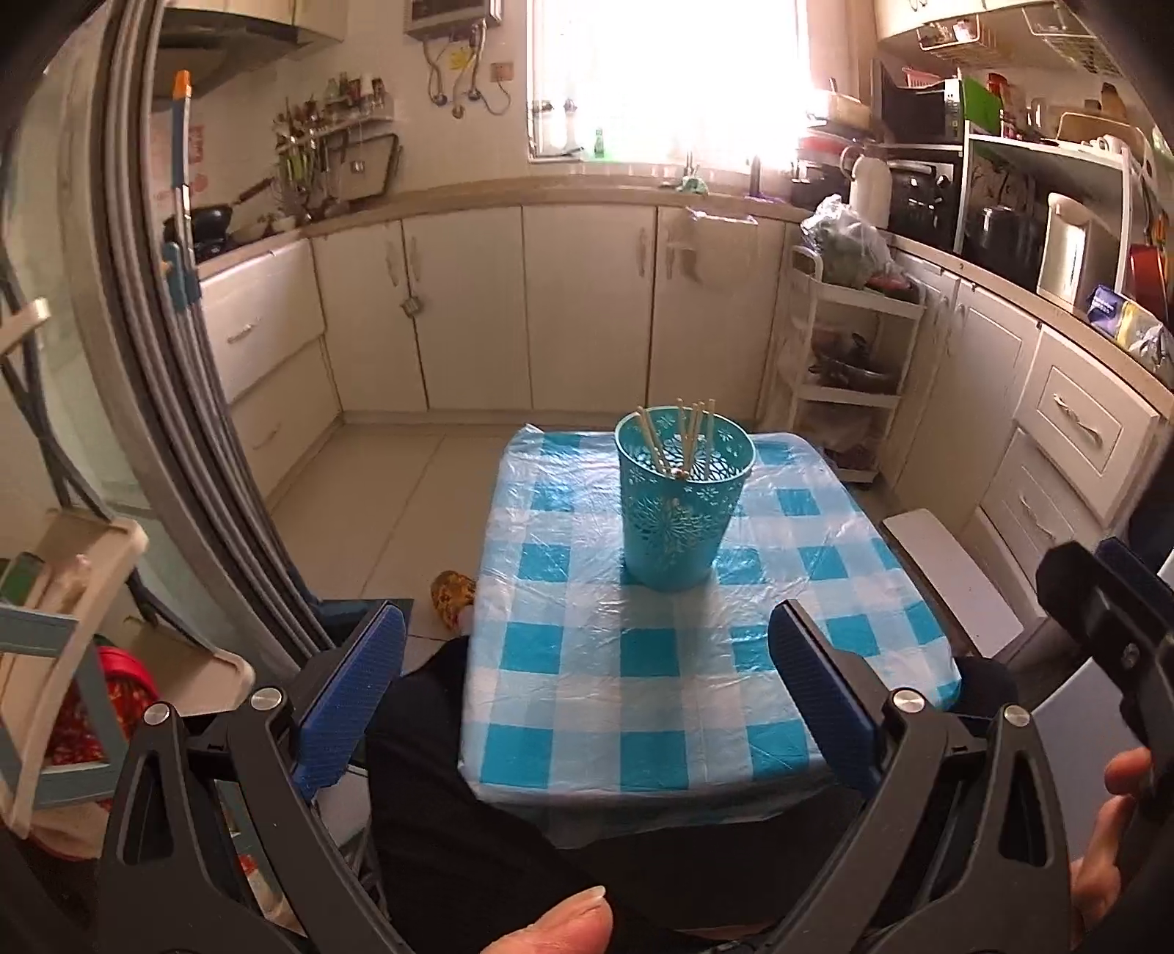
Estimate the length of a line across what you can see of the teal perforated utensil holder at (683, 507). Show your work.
True size ≈ 10.9 cm
Opposite edges: (621, 502), (737, 502)
Size in the image = 737 - 621 = 116 px
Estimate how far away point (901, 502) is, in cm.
107.3
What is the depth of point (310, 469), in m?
1.344
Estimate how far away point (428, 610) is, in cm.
93.2
